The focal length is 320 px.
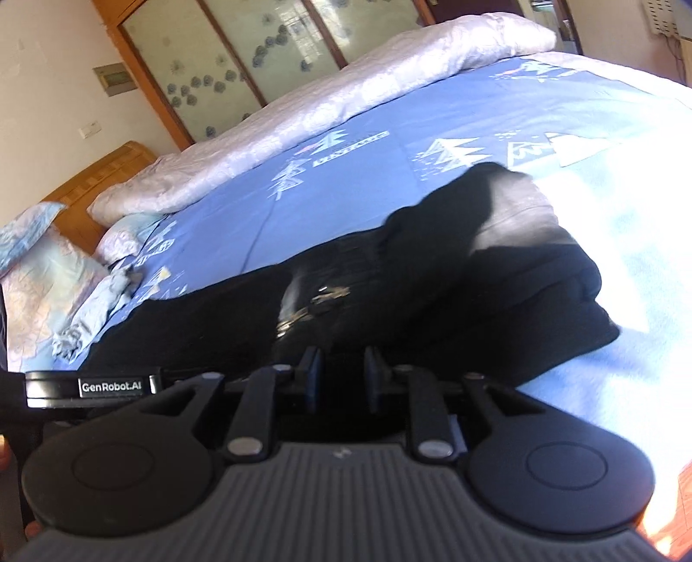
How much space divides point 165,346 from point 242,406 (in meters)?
0.299

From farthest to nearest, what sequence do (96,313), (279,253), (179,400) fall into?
(96,313) > (279,253) > (179,400)

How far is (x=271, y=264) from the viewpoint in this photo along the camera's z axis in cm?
35.5

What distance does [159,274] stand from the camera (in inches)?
24.67

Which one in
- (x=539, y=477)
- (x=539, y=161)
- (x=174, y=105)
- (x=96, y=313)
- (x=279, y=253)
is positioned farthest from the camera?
(x=174, y=105)

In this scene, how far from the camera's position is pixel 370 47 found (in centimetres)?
170.7

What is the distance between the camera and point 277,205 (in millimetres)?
553

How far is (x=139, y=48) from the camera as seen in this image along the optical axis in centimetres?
161.0

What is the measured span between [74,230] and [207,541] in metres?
1.557

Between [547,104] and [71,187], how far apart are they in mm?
1817

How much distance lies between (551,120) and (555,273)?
1.177 feet

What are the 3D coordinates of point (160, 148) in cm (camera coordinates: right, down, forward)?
(-129.2, -100.6, 192.8)

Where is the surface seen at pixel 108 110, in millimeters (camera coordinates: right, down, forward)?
(-1501, -1153, 1467)

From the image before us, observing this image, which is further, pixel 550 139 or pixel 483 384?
pixel 550 139

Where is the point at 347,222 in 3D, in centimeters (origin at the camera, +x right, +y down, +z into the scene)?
(0.9, -7.8, 38.3)

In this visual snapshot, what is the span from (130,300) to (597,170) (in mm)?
822

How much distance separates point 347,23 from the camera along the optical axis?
159.9 centimetres

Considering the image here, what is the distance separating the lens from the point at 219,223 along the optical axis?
663 mm

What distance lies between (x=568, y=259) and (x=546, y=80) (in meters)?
0.588

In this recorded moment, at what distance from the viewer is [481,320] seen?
149 millimetres

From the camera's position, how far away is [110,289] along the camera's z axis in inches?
23.33

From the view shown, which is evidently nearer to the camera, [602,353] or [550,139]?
[602,353]

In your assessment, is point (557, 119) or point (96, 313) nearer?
point (557, 119)
